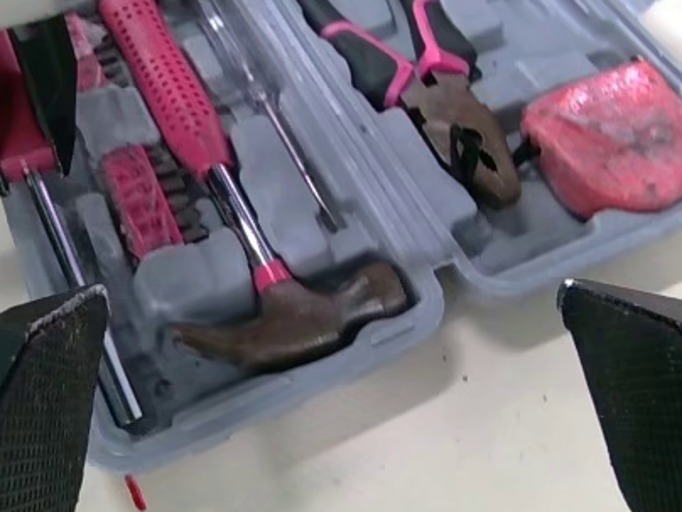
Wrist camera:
Query: If I'm looking through this camera, how far away is the spot at <12, 501>, in m?
Result: 0.064 meters
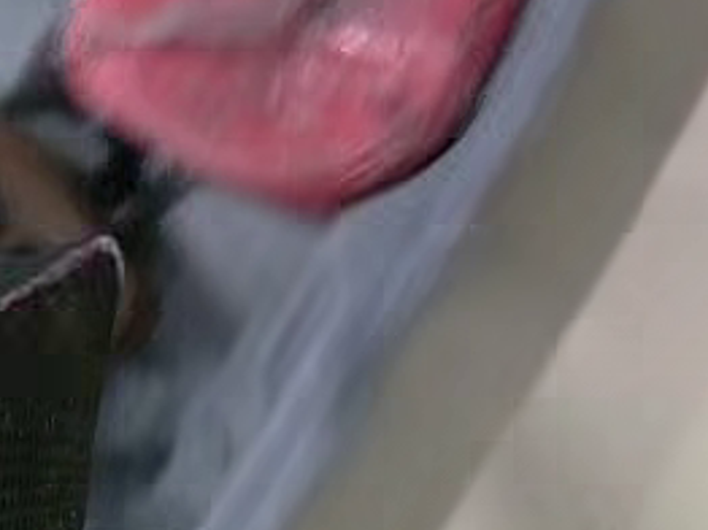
Query: If I'm looking through this camera, how far away is the spot at <587, 301>, in m?
Result: 0.133 meters
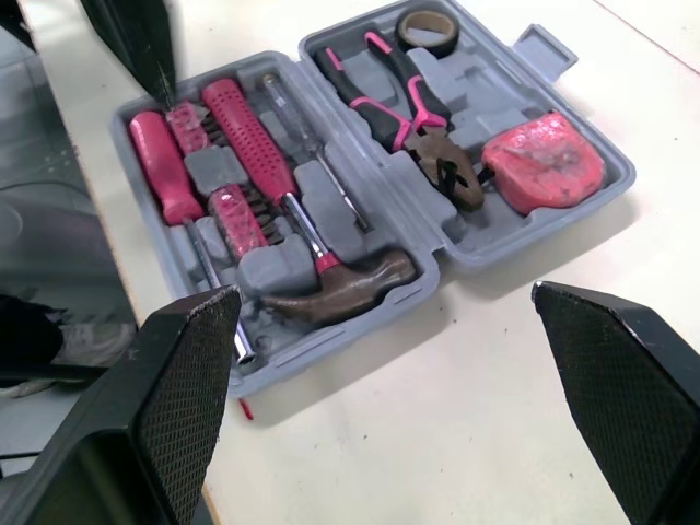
Query: If I'm looking through this camera, how far away is the spot at <216, 41>, in m?
Result: 0.317 meters
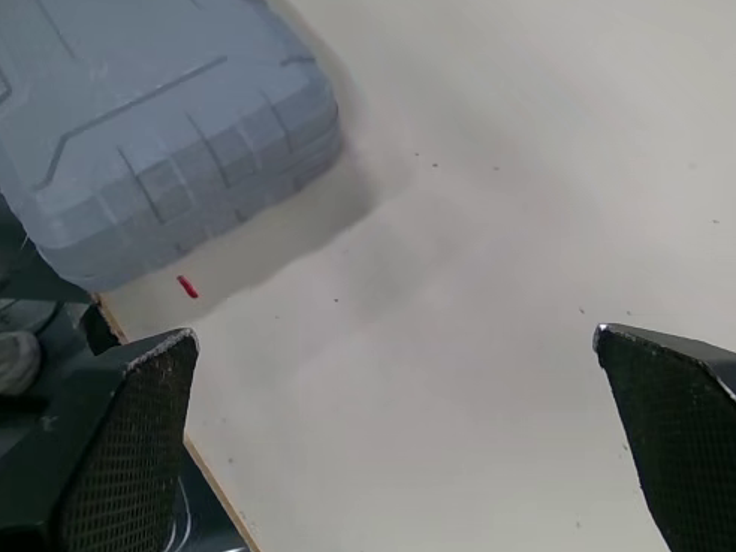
Query: If I'm looking through this camera, how far away is the spot at <135, 376>, in m?
Result: 0.074 meters
